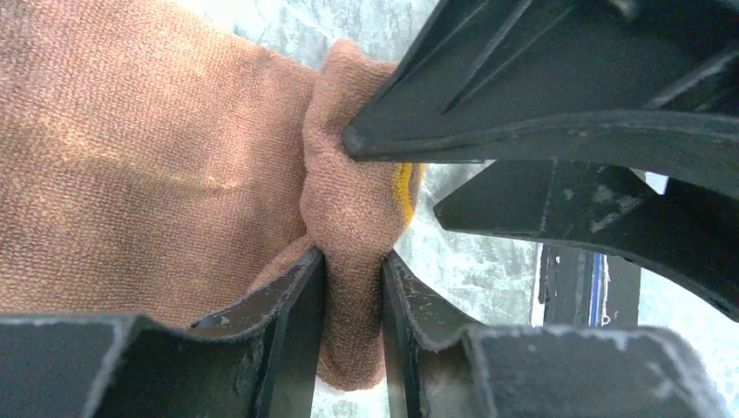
Input: Where does the brown cloth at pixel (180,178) sit laterally compared with the fingertips? A rough figure will do.
Output: 6 centimeters to the left, roughly.
